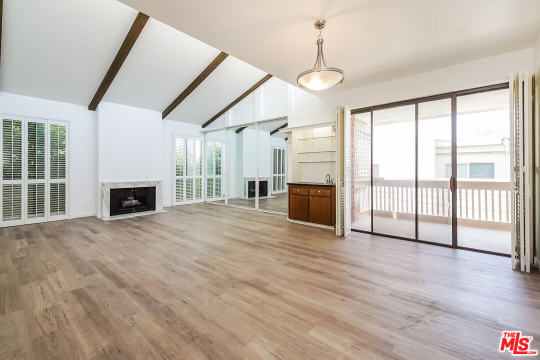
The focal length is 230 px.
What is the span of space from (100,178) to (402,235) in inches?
275

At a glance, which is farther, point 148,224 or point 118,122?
point 118,122

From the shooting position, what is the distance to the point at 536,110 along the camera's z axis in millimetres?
2965

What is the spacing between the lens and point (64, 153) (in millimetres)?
5656

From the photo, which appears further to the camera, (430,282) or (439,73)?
(439,73)

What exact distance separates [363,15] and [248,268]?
3145 millimetres

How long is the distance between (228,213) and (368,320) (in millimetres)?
5094

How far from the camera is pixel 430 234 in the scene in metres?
3.96

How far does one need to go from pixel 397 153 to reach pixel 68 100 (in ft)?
24.4

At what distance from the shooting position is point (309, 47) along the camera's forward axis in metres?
3.14

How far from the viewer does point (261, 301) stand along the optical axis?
213 cm

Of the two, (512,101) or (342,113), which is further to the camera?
(342,113)

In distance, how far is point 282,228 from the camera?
4.80 m

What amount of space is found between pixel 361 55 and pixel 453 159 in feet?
7.02

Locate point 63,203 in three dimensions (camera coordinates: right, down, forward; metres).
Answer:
(-5.07, 0.58, 5.68)

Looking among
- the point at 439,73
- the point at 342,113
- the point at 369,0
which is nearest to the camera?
the point at 369,0

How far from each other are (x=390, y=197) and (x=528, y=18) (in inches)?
112

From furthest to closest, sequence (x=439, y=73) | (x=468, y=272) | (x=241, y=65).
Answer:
1. (x=241, y=65)
2. (x=439, y=73)
3. (x=468, y=272)

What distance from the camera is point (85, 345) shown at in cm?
160

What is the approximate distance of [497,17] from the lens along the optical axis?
246cm

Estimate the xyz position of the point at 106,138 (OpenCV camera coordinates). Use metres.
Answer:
(-4.22, -1.07, 6.00)

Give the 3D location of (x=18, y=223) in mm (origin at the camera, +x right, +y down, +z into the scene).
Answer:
(-5560, 966, 5121)

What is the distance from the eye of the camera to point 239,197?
32.6 ft
